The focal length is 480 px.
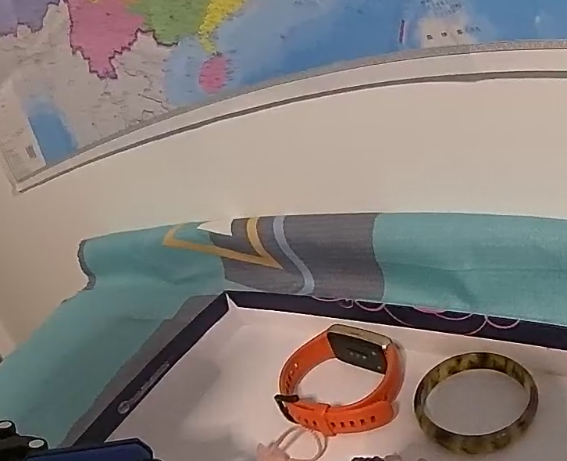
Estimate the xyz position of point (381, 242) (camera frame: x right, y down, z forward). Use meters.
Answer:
(0.069, 0.008, 0.335)

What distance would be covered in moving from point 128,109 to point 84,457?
372mm

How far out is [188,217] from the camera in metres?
0.485

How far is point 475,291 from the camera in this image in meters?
0.300

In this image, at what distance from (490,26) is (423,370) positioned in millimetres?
204

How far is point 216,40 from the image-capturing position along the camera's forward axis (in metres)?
0.360

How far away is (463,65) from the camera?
265mm

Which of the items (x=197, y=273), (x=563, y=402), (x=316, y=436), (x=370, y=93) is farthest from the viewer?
(x=197, y=273)

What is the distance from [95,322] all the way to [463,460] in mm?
398

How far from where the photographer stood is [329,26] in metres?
0.304

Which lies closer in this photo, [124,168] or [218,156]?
[218,156]

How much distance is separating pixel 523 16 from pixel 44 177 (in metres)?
0.618

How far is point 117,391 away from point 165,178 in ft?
0.733

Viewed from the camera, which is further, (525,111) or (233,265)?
(233,265)

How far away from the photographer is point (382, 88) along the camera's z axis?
0.305 m

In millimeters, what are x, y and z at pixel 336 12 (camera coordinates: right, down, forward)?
(30, -148, 296)

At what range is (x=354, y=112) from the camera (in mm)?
327

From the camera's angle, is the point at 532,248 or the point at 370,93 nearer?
the point at 532,248

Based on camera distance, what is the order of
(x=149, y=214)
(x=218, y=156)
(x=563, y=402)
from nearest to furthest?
(x=563, y=402)
(x=218, y=156)
(x=149, y=214)

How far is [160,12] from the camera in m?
0.376

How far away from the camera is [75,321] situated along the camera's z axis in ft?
1.611

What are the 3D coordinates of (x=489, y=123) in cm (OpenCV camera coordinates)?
(12.2, -7.2, 27.3)

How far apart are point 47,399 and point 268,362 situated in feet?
0.716
